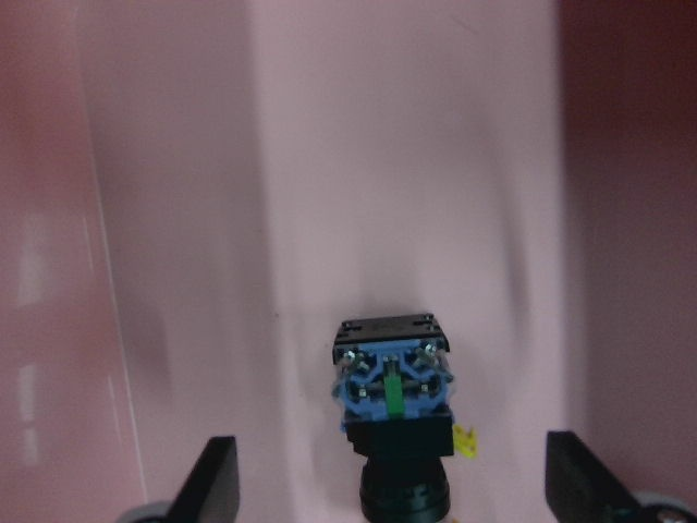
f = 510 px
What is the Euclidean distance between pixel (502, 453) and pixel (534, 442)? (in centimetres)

It comes to 1.2 cm.

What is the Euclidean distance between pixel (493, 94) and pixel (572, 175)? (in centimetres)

It comes to 3.7 cm.

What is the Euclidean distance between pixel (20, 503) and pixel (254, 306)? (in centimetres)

It comes to 8.5 cm.

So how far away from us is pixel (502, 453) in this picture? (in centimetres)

Roughly 18.0 cm from the viewpoint.

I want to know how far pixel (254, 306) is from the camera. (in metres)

The camera is 0.177 m from pixel (254, 306).

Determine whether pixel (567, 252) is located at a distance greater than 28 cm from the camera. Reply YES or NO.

NO

